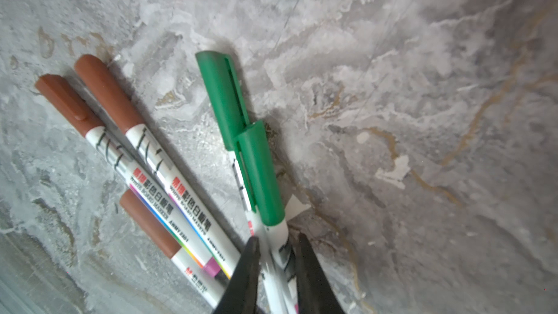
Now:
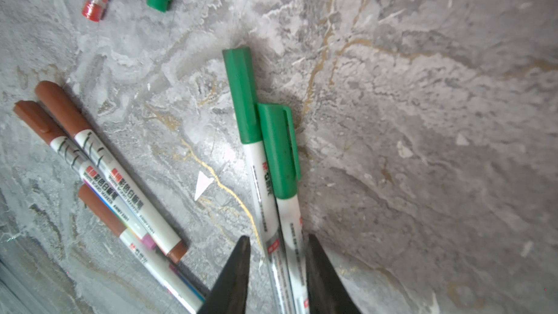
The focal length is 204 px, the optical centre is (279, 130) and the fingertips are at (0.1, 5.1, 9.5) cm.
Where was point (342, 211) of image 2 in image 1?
[478, 265]
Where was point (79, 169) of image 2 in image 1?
[124, 172]
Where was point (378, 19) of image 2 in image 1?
out of view
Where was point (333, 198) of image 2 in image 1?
[470, 249]
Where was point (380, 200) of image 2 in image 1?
[533, 260]
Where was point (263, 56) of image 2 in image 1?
[418, 74]
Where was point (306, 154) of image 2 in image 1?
[448, 196]
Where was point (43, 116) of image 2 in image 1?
[75, 98]
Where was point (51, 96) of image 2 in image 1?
[97, 76]
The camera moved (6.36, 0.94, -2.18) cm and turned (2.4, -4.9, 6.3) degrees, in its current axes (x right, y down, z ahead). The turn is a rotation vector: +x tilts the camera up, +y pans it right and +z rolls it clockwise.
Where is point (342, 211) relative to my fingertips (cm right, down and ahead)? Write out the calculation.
Same point in image 1: (478, 265)
Lens distortion: small
Corrected for the turn = (478, 265) rotated by (-2.4, 4.9, -6.3) degrees = (539, 265)
Shift in x = 539 - 342 = 197 px
Pixels from centre = 539 - 279 = 260 px
Depth = (focal length * move right - pixels from centre * move ahead) / shift = (204 * 6.36 - 260 * (-2.18)) / 197 = (1297.44 - (-566.8)) / 197 = 1864.24 / 197 = 9.5 cm
Right of the camera ≈ 2.9 cm
Down from the camera ≈ 3.5 cm
Offset = (right, down, depth) - fingertips = (2.9, 3.5, 9.5) - (0.1, 5.1, 9.5) = (2.8, -1.6, 0.0) cm
Between the fingers? maybe
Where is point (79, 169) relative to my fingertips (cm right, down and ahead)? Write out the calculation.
Same point in image 1: (124, 172)
Lens distortion: small
Corrected for the turn = (124, 172) rotated by (-2.4, 4.9, -6.3) degrees = (154, 193)
Shift in x = 154 - 79 = 75 px
Pixels from centre = 154 - 279 = -125 px
Depth = (focal length * move right - pixels from centre * move ahead) / shift = (204 * 6.36 - (-125) * (-2.18)) / 75 = (1297.44 - 272.5) / 75 = 1024.94 / 75 = 13.7 cm
Right of the camera = (x - centre x) * depth / focal length = (79 - 279) * 13.7 / 204 = -13.4 cm
Down from the camera = (y - centre y) * depth / focal length = (169 - 130) * 13.7 / 204 = 2.6 cm
Offset = (right, down, depth) - fingertips = (-13.4, 2.6, 13.7) - (0.1, 5.1, 9.5) = (-13.5, -2.5, 4.2) cm
Between the fingers? no
